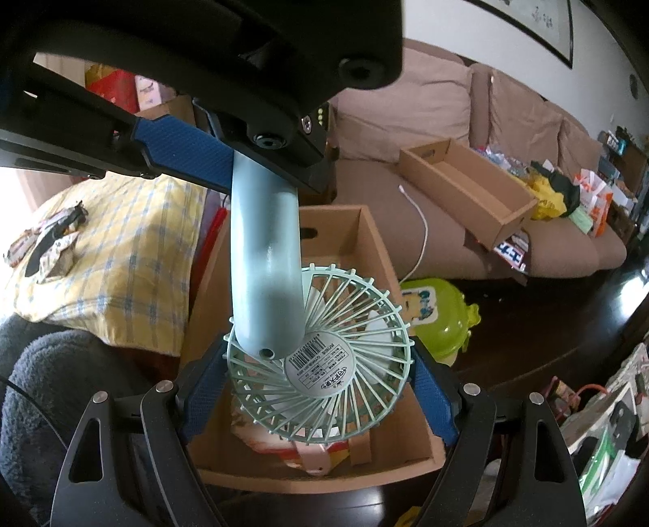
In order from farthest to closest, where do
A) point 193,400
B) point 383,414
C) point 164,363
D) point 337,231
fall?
point 337,231, point 164,363, point 383,414, point 193,400

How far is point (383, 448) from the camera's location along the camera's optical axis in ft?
0.765

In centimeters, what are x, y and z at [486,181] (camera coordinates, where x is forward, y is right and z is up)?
(60.2, 51.4, 26.9)

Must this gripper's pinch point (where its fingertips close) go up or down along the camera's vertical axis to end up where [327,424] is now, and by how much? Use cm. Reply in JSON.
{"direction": "down", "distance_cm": 2.9}

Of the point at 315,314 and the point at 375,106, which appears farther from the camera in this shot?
the point at 375,106

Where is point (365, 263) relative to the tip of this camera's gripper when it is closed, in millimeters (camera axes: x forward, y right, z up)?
(273, 75, 46)

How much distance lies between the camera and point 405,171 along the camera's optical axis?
653 mm

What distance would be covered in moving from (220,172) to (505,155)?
93.9cm

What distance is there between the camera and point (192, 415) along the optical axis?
0.205 feet

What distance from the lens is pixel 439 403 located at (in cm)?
6.7

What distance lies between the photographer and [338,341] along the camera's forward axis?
100 millimetres

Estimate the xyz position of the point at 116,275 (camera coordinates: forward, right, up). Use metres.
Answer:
(0.175, -0.186, -0.005)

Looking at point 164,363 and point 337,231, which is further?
point 337,231

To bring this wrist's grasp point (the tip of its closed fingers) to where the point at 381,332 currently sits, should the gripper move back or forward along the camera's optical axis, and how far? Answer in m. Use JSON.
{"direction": "back", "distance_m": 0.029}

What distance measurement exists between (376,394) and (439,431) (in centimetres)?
3.2

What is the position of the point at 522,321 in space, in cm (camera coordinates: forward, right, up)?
(78.6, 87.0, -22.4)

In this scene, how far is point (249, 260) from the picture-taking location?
0.072m

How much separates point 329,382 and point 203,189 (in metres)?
0.346

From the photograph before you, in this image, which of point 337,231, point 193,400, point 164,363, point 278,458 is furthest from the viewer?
point 337,231

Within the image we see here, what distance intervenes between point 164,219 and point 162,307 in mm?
103

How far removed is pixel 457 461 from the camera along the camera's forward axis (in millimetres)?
40

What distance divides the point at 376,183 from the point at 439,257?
0.272m

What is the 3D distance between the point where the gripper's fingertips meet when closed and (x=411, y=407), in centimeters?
16.6

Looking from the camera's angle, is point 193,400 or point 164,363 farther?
point 164,363

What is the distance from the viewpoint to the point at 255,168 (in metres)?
0.075

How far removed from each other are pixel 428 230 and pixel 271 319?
21.13 inches

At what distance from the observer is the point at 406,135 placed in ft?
2.312
